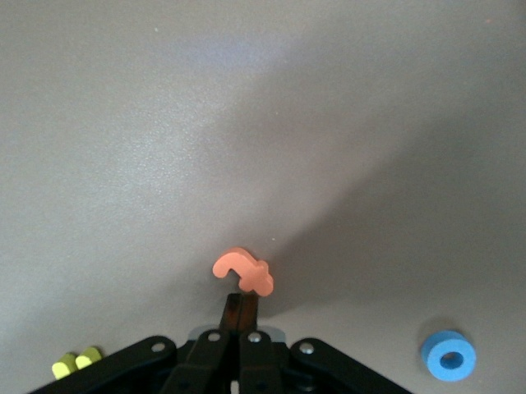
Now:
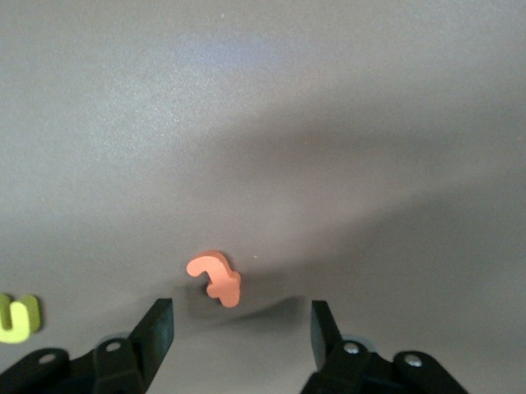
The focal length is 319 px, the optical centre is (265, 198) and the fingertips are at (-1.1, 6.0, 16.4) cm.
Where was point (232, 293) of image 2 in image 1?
[264, 281]
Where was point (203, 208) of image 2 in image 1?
[216, 205]
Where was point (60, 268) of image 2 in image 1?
[107, 313]
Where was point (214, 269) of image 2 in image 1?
[239, 264]
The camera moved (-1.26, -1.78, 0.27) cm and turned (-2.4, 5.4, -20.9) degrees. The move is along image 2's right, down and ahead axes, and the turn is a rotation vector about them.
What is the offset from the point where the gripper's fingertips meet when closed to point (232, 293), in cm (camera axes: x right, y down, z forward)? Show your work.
In image 1: (264, 281)
Lens distortion: small
With the camera's turn undone = (264, 281) rotated by (2.4, -5.4, 20.9) degrees = (207, 257)
Disparity in y = 257 - 293 = -36 px
Pixels from centre = 257 - 198 = 59 px
Depth = (focal length · move down - pixels from centre · move ahead) / disparity = (319 · (-1.78) - 59 · 0.27) / (-36) = (-567.82 - 15.93) / (-36) = -583.75 / (-36) = 16.2 cm
Right of the camera = (x - centre x) · depth / focal length = (232 - 265) · 16.2 / 319 = -1.7 cm
Down from the camera = (y - centre y) · depth / focal length = (293 - 198) · 16.2 / 319 = 4.8 cm
From the fingertips = (right, down, depth) - fingertips = (-1.7, 4.8, 16.2) - (-1.1, 6.0, 16.4) = (-0.6, -1.2, -0.2) cm
Is that point where the fingertips would close? maybe
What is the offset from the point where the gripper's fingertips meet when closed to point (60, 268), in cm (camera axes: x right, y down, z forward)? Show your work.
In image 1: (107, 313)
Lens distortion: small
With the camera's turn undone = (107, 313) rotated by (2.4, -5.4, 20.9) degrees = (40, 233)
Disparity in y = 233 - 268 = -35 px
Pixels from centre = 233 - 198 = 35 px
Depth = (focal length · move down - pixels from centre · move ahead) / disparity = (319 · (-1.78) - 35 · 0.27) / (-35) = (-567.82 - 9.45) / (-35) = -577.27 / (-35) = 16.5 cm
Right of the camera = (x - centre x) · depth / focal length = (60 - 265) · 16.5 / 319 = -10.6 cm
Down from the camera = (y - centre y) · depth / focal length = (268 - 198) · 16.5 / 319 = 3.6 cm
From the fingertips = (right, down, depth) - fingertips = (-10.6, 3.6, 16.5) - (-1.1, 6.0, 16.4) = (-9.5, -2.4, 0.1) cm
Is that point where the fingertips would close? no
